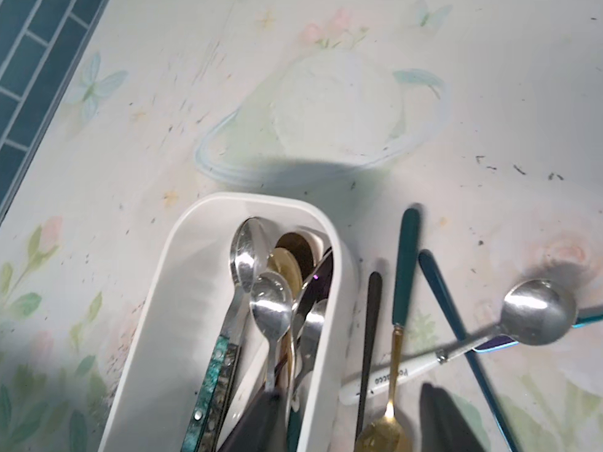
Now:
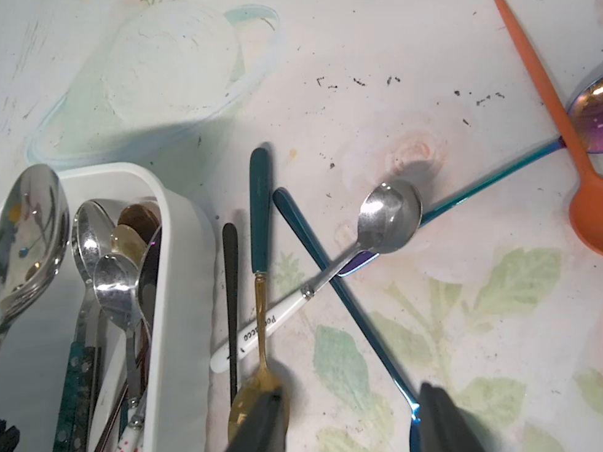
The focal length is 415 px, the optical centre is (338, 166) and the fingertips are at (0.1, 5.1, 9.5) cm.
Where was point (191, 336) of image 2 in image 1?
[334, 368]
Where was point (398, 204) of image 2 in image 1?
[551, 302]
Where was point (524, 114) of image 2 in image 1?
out of view
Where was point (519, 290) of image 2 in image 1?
out of view
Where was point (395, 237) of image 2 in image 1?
[545, 336]
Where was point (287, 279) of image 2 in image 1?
[421, 337]
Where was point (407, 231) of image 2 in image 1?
[557, 333]
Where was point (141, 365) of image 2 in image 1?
[277, 374]
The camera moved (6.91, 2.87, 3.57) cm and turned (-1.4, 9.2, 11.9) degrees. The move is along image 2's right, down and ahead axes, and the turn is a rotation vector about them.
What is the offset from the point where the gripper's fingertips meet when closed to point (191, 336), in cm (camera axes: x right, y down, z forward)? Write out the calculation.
In image 1: (334, 368)
Lens distortion: small
Without the rotation = (334, 368) rotated by (1.4, -9.2, -11.9) degrees = (308, 360)
Disparity in x = 308 − 191 = 117 px
Pixels from centre = 308 − 338 = -30 px
Depth = (focal length × move right − pixels from centre × move ahead) / disparity = (415 × 6.91 − (-30) × 3.57) / 117 = (2867.65 − (-107.1)) / 117 = 2974.75 / 117 = 25.4 cm
Right of the camera ≈ -9.1 cm
Down from the camera ≈ 9.8 cm
From the fingertips = (right, down, depth) − fingertips = (-9.1, 9.8, 25.4) − (0.1, 5.1, 9.5) = (-9.2, 4.7, 15.9) cm
If I closed now, would that point be between the fingertips? no
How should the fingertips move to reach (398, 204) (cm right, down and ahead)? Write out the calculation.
In image 1: (551, 302)
Lens distortion: small
Without the rotation = (551, 302) rotated by (1.4, -9.2, -11.9) degrees = (492, 245)
Disparity in x = 492 − 398 = 94 px
Pixels from centre = 492 − 338 = 154 px
Depth = (focal length × move right − pixels from centre × move ahead) / disparity = (415 × 6.91 − 154 × 3.57) / 94 = (2867.65 − 549.78) / 94 = 2317.87 / 94 = 24.7 cm
Right of the camera ≈ 3.6 cm
Down from the camera ≈ 2.1 cm
From the fingertips = (right, down, depth) − fingertips = (3.6, 2.1, 24.7) − (0.1, 5.1, 9.5) = (3.5, -3.0, 15.2) cm
If I closed now, would that point be between the fingertips? no
